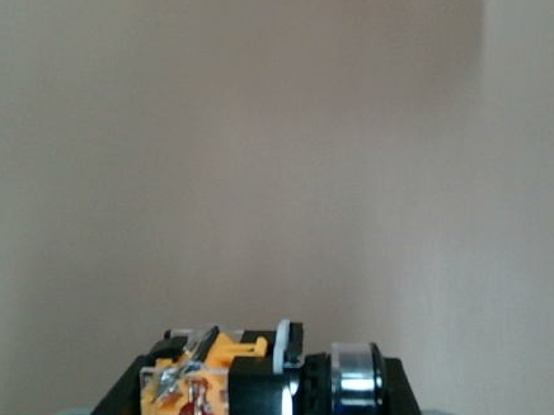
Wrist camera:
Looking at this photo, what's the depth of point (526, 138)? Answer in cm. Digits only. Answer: 32.1
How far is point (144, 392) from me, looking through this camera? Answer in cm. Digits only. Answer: 13.6
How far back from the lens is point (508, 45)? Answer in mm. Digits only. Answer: 339
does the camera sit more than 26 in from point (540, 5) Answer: no
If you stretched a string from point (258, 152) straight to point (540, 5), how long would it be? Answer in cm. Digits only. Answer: 23.0
